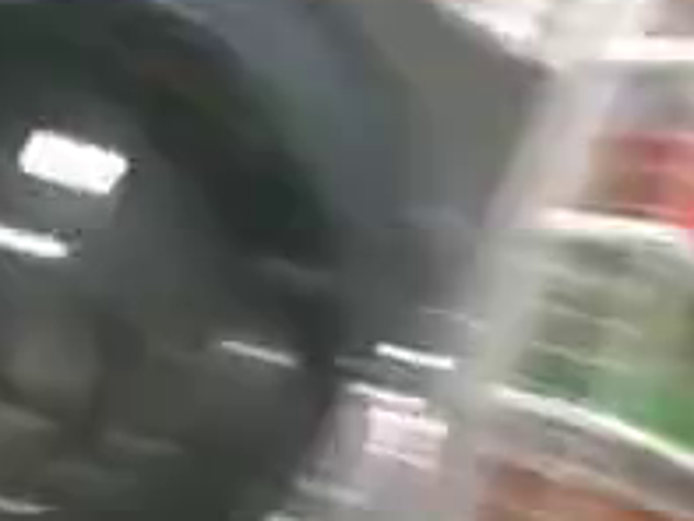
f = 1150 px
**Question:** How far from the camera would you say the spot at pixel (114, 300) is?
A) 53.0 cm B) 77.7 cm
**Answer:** B) 77.7 cm

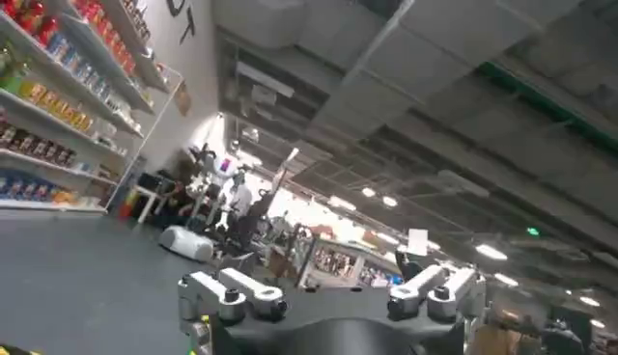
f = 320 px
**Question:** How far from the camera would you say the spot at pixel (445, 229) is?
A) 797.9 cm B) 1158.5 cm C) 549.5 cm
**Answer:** C) 549.5 cm

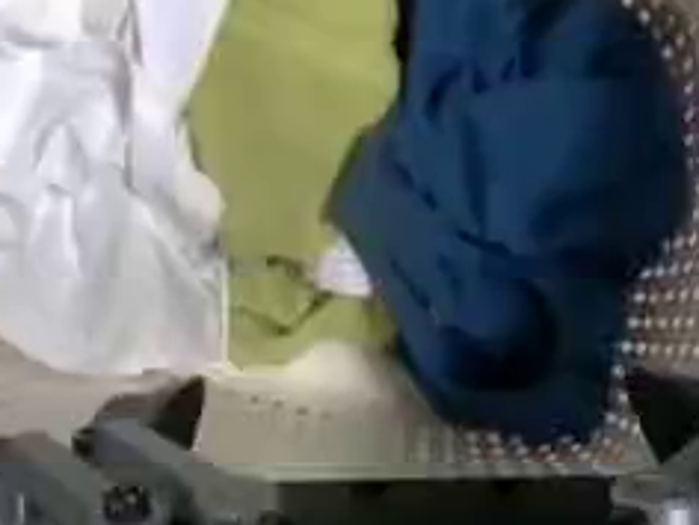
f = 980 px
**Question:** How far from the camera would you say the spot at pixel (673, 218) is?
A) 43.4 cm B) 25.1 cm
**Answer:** A) 43.4 cm

